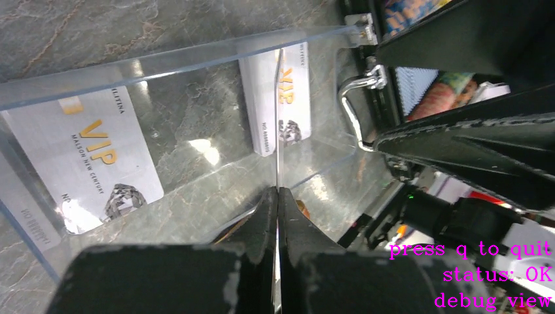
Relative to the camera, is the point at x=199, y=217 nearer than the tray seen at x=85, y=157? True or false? False.
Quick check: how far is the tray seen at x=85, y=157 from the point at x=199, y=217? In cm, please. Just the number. 9.3
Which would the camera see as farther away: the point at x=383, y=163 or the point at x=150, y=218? point at x=383, y=163
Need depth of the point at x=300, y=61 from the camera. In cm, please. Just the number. 21.7
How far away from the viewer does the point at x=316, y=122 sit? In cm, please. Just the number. 27.8
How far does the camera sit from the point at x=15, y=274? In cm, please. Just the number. 15.9
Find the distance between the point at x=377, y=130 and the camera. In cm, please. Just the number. 33.6
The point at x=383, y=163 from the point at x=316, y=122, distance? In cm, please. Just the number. 16.6
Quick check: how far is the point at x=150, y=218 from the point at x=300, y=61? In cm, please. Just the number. 15.9
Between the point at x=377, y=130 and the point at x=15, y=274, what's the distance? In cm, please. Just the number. 33.3
